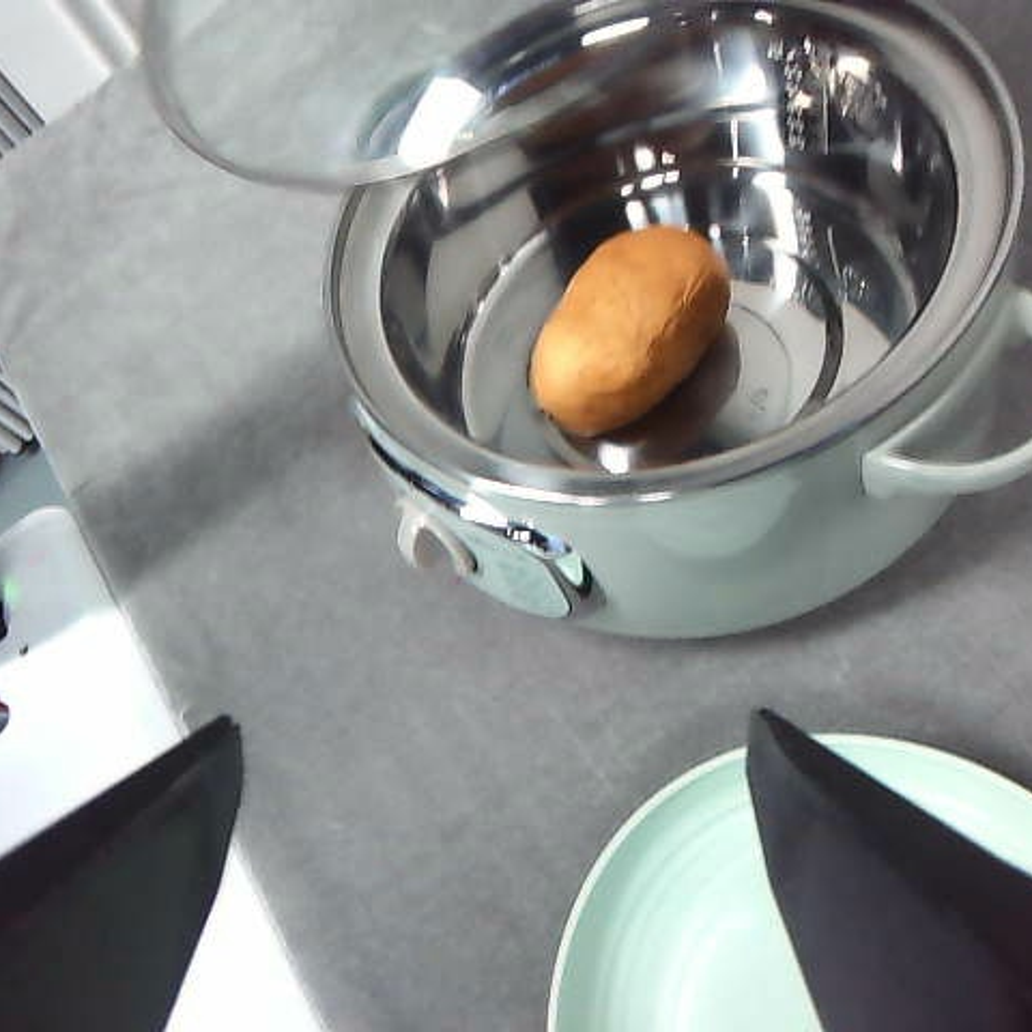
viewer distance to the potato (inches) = 14.3
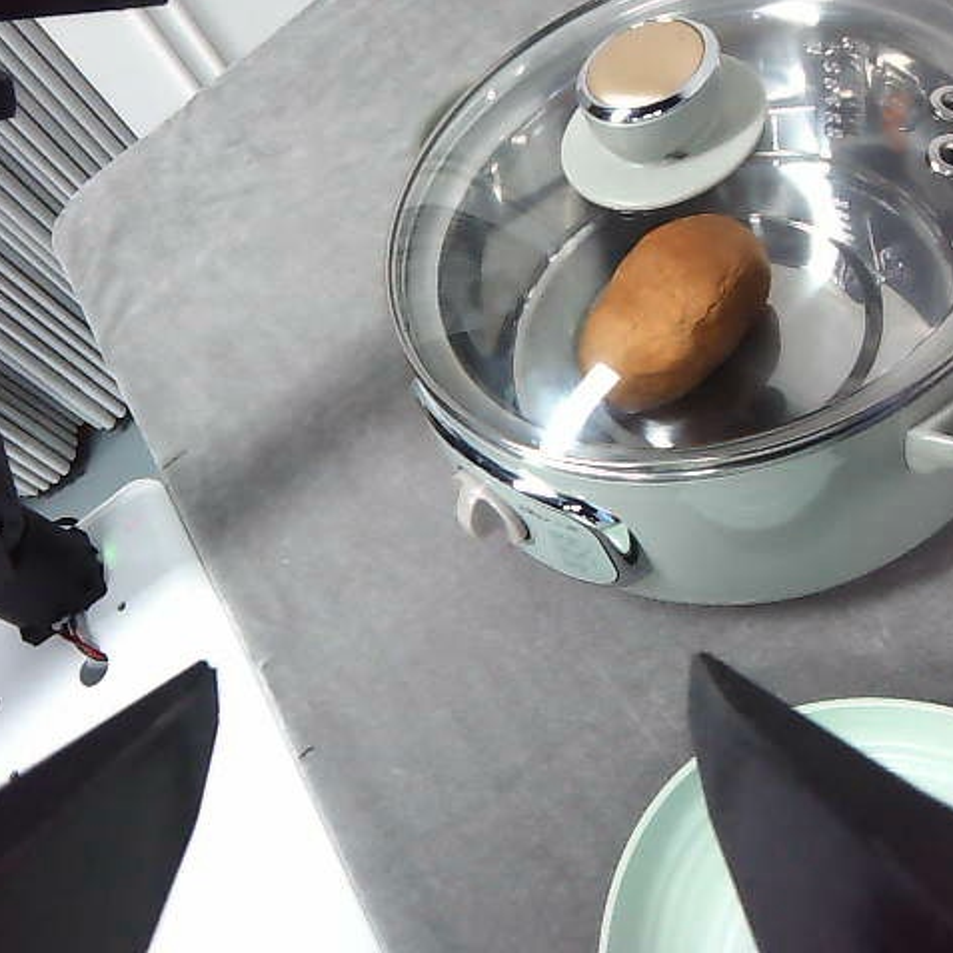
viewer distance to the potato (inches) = 14.1
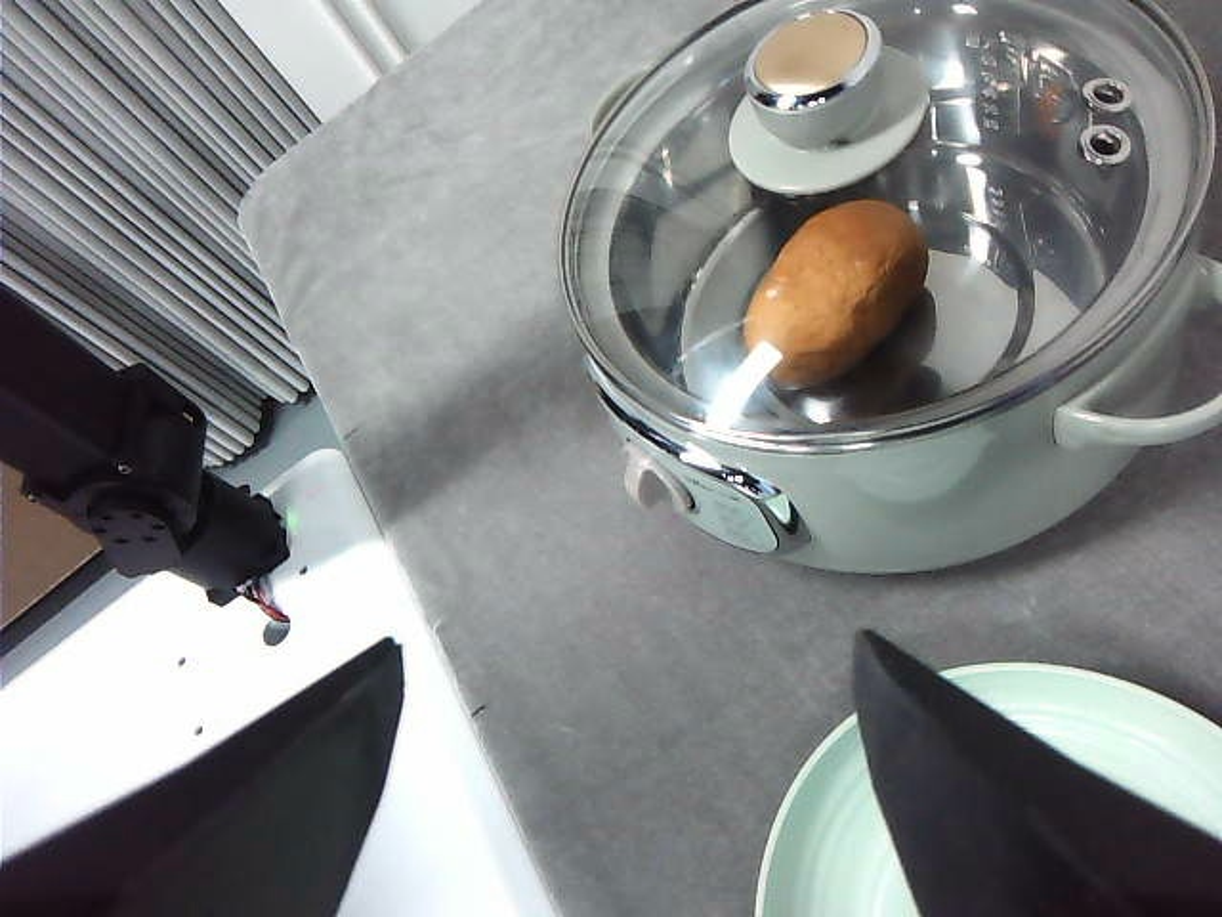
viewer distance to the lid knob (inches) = 11.3
